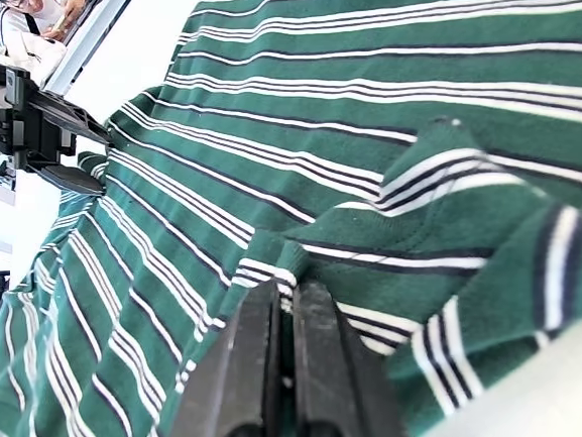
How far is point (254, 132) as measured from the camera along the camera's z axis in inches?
6.83

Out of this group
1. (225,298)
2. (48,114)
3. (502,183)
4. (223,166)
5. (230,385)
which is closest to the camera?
(230,385)

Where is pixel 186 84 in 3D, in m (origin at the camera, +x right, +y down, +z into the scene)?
(-0.086, -0.109, 0.267)

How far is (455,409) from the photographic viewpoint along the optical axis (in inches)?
2.70

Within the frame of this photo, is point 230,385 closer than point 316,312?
Yes

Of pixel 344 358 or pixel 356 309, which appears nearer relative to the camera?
pixel 344 358

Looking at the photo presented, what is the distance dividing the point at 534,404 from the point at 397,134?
0.09 m

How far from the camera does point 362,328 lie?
85 mm

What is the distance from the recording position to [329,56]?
163 millimetres

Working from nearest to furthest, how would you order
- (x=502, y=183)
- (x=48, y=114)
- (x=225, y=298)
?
(x=502, y=183), (x=225, y=298), (x=48, y=114)

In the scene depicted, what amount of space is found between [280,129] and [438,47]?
0.07 metres

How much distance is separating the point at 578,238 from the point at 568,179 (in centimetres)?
2.0

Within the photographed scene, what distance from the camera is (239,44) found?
237 millimetres

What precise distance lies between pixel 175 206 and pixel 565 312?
17.9 cm

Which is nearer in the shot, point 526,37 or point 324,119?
point 526,37

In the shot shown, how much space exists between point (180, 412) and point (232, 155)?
14.0cm

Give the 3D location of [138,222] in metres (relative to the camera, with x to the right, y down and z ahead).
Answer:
(-0.100, 0.003, 0.204)

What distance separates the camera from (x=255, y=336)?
0.228 feet

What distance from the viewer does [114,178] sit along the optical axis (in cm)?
26.8

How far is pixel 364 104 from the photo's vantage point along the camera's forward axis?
5.22 inches

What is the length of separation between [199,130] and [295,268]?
148 millimetres

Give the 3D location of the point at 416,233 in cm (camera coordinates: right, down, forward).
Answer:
(3.7, 0.5, 8.9)

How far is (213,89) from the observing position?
9.13 inches
